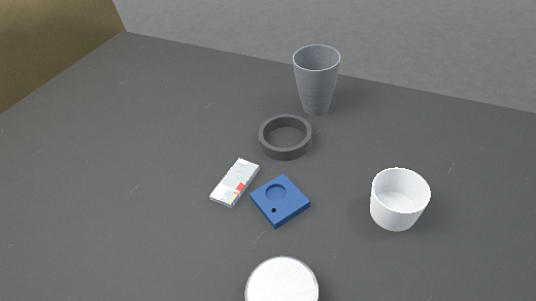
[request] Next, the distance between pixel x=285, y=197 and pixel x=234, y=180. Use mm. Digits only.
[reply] 87
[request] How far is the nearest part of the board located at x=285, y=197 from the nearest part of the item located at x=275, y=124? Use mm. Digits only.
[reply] 37
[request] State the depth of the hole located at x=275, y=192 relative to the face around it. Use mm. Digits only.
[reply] 7
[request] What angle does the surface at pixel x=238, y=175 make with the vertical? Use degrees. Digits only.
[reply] 90
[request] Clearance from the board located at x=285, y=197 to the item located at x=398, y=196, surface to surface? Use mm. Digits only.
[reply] 85
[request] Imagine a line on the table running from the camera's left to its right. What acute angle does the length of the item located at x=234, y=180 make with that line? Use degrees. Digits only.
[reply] 61
